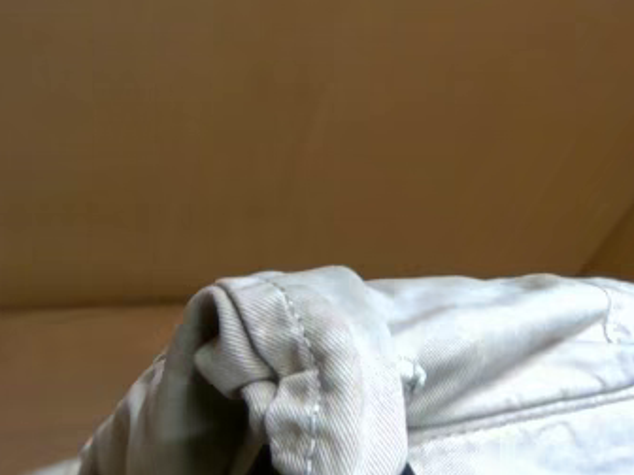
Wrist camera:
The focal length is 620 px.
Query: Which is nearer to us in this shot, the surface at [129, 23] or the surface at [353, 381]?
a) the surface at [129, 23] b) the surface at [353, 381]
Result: b
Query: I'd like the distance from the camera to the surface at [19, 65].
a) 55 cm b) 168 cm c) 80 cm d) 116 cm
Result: a
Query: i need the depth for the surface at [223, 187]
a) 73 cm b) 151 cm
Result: a
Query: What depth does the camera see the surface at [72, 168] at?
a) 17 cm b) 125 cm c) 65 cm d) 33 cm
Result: c
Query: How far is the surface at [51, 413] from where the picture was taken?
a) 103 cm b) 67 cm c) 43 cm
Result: b
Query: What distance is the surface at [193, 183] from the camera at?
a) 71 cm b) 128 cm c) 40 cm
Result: a
